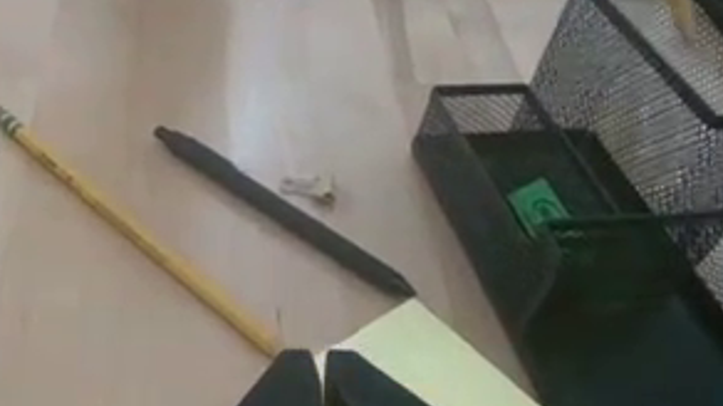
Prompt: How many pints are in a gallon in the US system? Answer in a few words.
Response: Eight pints.

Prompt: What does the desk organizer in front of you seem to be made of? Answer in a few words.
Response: Black metal mesh.

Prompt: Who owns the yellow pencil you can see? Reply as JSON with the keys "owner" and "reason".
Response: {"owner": null, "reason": "I can't tell who owns the pencil from a photo."}

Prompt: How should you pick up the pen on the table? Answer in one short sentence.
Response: Grip it gently around the middle of its barrel and lift it straight up.

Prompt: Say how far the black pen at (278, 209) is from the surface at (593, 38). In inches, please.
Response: 6.2 inches

